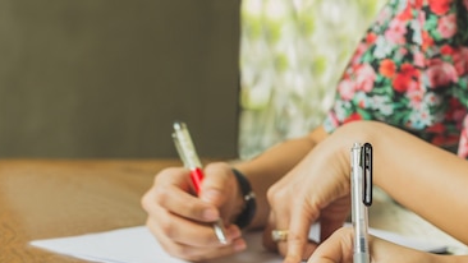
Figure out whether the red pen located at <193, 167> or the pen clip located at <367, 174> is nearer the camera.
A. the pen clip B. the red pen
A
Say whether the silver pen located at <361, 210> is located less than 2 metres from the camera that shot this.
A. No B. Yes
B
Taking 0.8 metres as the threshold, is the spot at pixel <441, 63> beyond it from the camera?
A. No B. Yes
B
Give me the depth of the spot at pixel <354, 135>.
A. 0.91 metres B. 3.39 metres C. 2.19 metres D. 1.42 metres
D
Where along the depth axis is the spot at pixel <413, 70>, counting from the camera?
A. 2.84 metres B. 1.62 metres
B
How far apart are the red pen located at <193, 167> and the silver pen located at <361, 210> in real space, point to point?
A. 0.36 metres B. 0.08 metres C. 0.13 metres D. 0.22 metres
A
